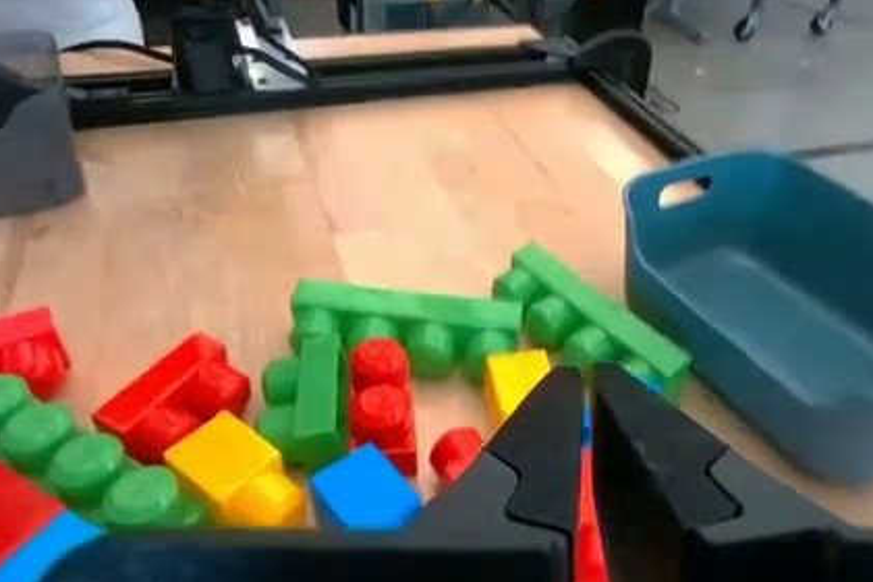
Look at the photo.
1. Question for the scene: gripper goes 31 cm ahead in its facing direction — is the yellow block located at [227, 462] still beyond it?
no
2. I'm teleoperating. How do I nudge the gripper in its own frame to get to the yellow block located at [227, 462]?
Move the gripper 13.3 cm to the left, 11.6 cm down and 13.8 cm forward.
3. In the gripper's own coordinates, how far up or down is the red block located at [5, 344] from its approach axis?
For the arm to point straight at the red block located at [5, 344], its up/down shift in gripper coordinates is 8.9 cm down.
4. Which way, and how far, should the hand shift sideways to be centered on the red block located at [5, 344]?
25.9 cm to the left or so.
